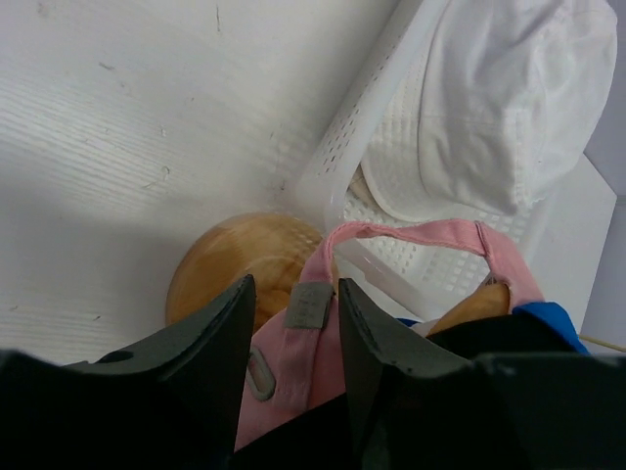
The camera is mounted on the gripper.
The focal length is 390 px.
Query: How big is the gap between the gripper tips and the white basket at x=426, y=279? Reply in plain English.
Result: The distance from the fingertips to the white basket is 315 millimetres.
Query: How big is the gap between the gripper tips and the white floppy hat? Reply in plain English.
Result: The distance from the fingertips to the white floppy hat is 198 millimetres.
